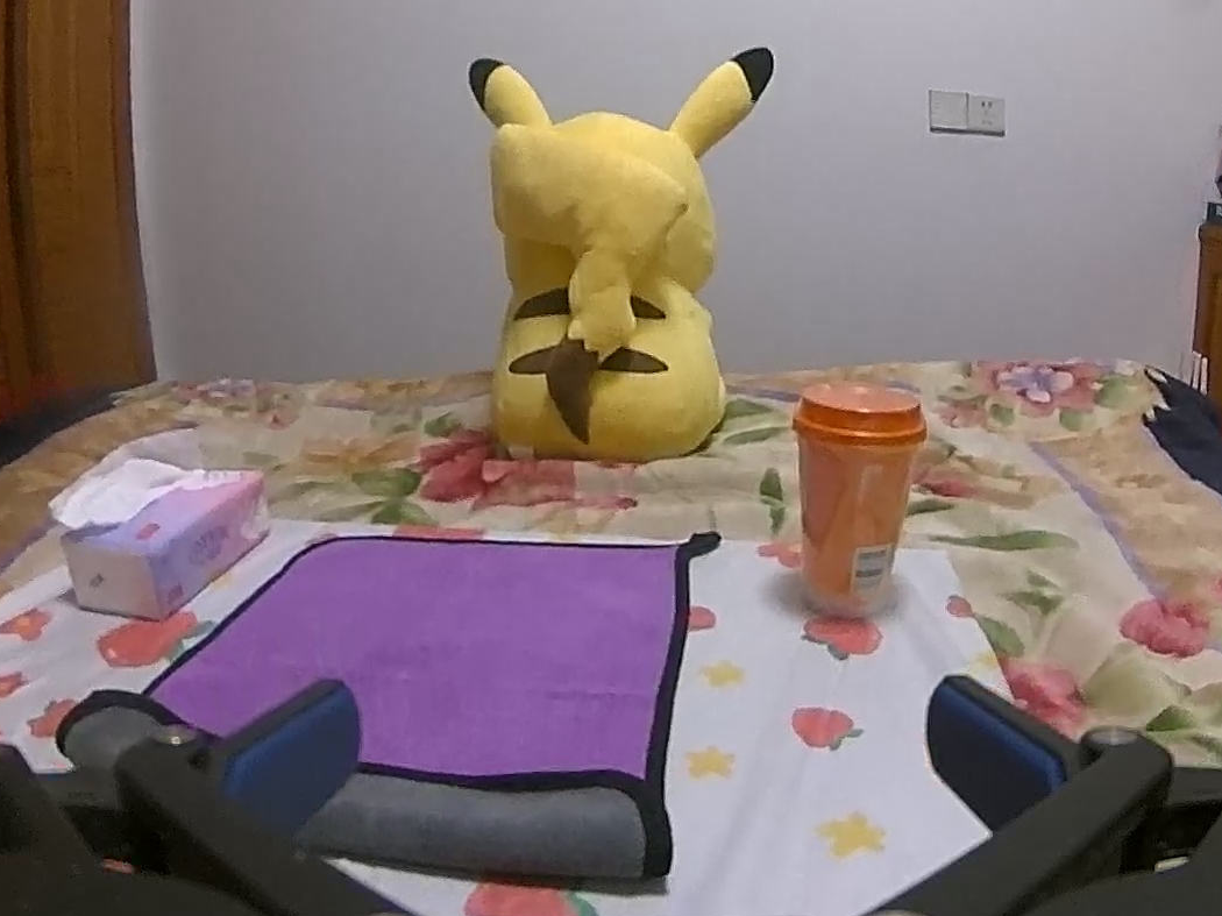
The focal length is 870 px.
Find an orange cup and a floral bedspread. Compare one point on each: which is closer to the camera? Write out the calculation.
Orange cup: at (860, 437), depth ≈ 47.8 cm
Floral bedspread: at (1124, 599), depth ≈ 55.6 cm
Comparison: 47.8 < 55.6
Answer: orange cup
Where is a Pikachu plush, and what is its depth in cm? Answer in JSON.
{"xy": [608, 368], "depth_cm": 81.1}
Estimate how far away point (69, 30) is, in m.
1.425
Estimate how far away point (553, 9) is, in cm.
160.2
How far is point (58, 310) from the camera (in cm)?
155.1
